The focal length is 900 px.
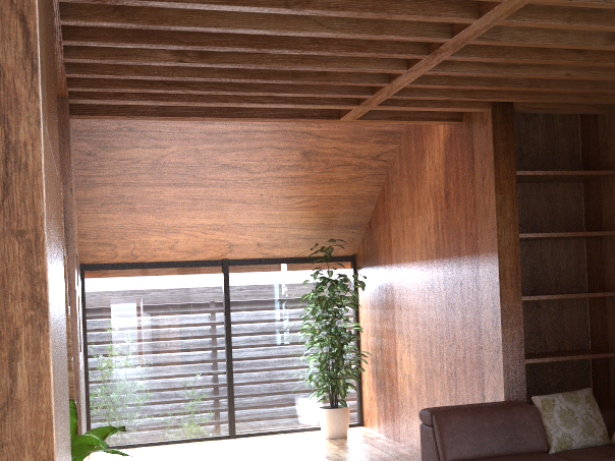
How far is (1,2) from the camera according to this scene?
1.49m

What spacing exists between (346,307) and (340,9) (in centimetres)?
499

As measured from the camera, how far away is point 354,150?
696 centimetres

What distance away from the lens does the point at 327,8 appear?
135 inches

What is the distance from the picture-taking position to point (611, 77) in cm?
464

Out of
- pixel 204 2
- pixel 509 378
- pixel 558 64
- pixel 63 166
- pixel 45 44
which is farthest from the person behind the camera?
pixel 509 378

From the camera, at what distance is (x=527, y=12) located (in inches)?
142

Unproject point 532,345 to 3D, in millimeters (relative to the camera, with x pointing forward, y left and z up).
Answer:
(5755, -1460, -748)

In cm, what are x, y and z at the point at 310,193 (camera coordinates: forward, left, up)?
(734, -2, 29)

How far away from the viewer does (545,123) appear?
5.89 m

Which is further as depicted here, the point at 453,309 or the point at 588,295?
the point at 453,309

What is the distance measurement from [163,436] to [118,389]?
1.80 feet

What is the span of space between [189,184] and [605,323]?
10.7ft

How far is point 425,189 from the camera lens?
6.45m

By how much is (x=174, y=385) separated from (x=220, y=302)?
802 mm

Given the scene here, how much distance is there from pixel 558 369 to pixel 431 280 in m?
1.12

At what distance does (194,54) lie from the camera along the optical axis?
4.15 meters

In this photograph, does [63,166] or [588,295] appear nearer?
[63,166]

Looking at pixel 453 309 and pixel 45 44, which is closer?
pixel 45 44

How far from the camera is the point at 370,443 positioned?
719cm

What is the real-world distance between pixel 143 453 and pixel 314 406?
1.56 meters

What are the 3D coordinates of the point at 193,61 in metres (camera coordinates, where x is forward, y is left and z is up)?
(4.14, 0.50, 0.75)

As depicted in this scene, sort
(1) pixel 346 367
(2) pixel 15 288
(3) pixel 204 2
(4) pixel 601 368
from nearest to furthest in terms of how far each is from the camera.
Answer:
(2) pixel 15 288 < (3) pixel 204 2 < (4) pixel 601 368 < (1) pixel 346 367
